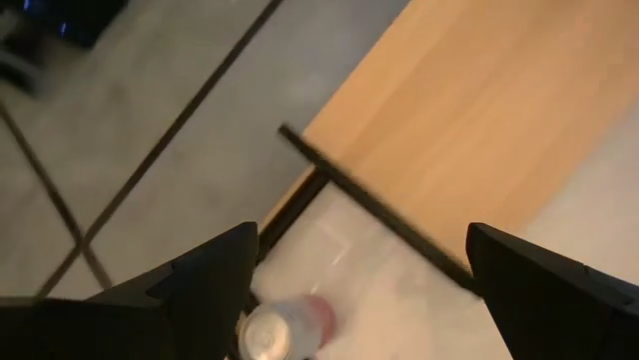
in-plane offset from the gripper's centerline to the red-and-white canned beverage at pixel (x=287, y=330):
Left: 4 cm, down: 18 cm
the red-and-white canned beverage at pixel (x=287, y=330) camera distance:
30 cm
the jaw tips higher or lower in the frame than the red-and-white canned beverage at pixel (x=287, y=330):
Higher
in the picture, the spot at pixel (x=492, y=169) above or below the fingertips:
Above
